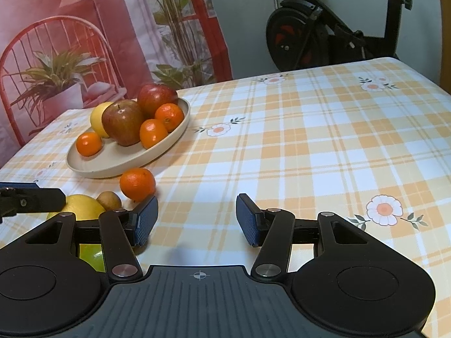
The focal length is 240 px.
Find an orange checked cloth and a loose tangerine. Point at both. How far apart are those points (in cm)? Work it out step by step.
Orange checked cloth: pixel (306, 142), depth ≈ 23.4 cm
Loose tangerine: pixel (137, 184), depth ≈ 22.2 cm
Difference across the image ≈ 17.3 cm
Depth difference = 23.4 − 22.2 = 1.2 cm
Total distance = √(difference across the image² + depth difference²) = √(17.3² + 1.2²) = 17.3 cm
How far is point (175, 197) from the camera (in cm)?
22.9
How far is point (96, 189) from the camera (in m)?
0.28
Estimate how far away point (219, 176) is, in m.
0.23
